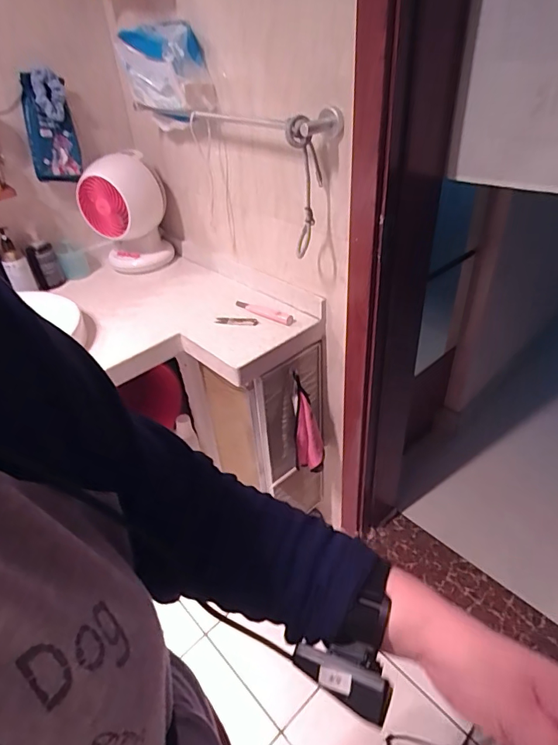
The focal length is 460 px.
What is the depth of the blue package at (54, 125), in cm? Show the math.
Edge pixels: (39, 68), (62, 181)
Physical size ≈ 26.7 cm
Apparent size = √((62 - 39)² + (181 - 68)²) = 115 px
Distance = focal length · physical size / apparent size = 460 · 26.7 / 115 = 106.8 cm
